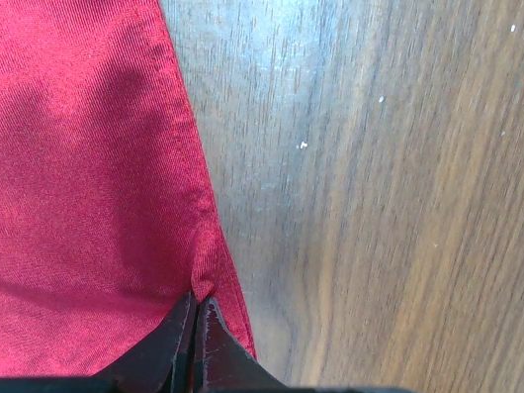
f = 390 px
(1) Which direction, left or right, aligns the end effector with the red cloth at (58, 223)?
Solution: left
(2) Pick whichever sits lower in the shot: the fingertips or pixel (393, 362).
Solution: pixel (393, 362)
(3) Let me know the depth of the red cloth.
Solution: 13.5 centimeters
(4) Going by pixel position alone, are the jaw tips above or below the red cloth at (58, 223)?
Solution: below
